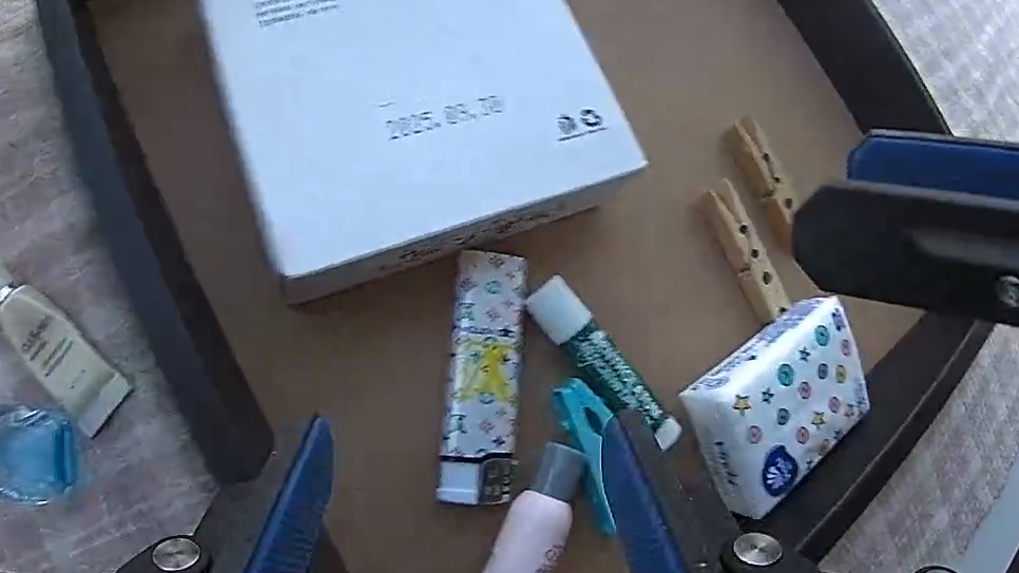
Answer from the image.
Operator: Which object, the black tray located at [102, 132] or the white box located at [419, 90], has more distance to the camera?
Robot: the white box
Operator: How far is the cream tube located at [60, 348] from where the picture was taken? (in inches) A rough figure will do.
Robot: 6 in
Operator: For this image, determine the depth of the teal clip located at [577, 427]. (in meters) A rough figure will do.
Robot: 0.19 m
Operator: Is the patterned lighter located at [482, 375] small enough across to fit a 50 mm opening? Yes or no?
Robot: yes
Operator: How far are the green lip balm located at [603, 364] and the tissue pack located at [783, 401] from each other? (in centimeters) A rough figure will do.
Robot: 6 cm
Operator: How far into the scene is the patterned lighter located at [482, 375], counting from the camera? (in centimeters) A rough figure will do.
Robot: 19 cm
